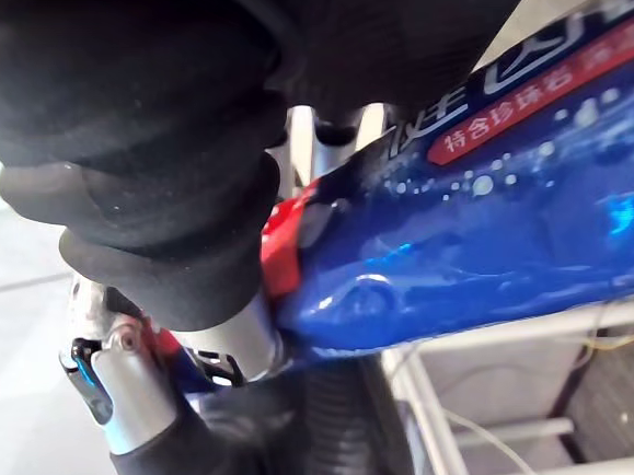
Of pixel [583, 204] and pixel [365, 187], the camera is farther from pixel [365, 187].
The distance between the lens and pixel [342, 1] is 0.07 meters.
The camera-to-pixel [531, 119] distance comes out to 0.07 meters.
